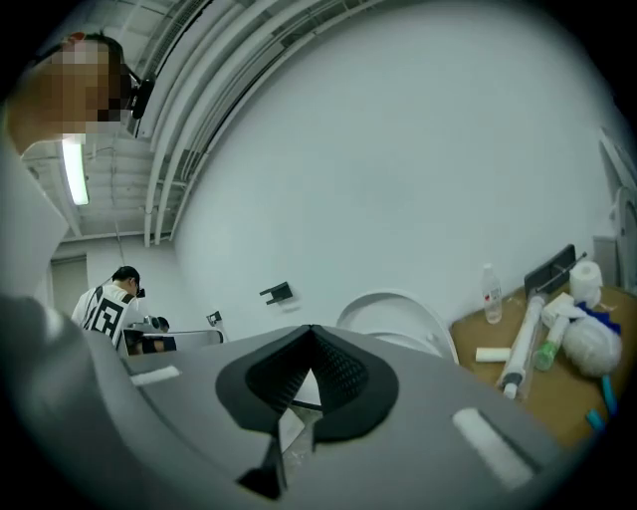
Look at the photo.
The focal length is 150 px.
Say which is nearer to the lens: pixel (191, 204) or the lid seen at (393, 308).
lid seen at (393, 308)

